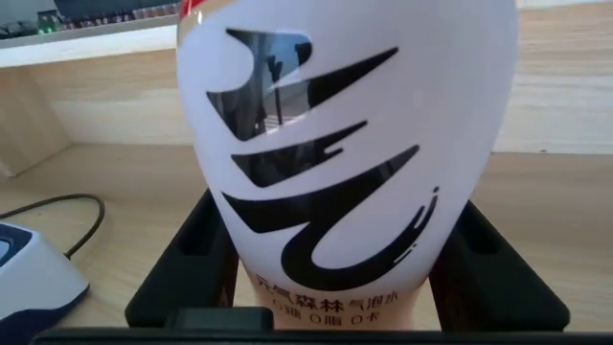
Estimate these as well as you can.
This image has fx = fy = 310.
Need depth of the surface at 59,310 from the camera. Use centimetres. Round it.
It's roughly 25 cm from the lens.
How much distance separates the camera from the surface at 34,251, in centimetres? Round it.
I'd estimate 24 cm.
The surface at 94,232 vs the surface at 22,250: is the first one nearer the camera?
nope
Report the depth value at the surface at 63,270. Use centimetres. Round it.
Looks like 25 cm.
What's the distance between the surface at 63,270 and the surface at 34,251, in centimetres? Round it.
Approximately 3 cm.
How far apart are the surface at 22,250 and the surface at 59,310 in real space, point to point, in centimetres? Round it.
6 cm
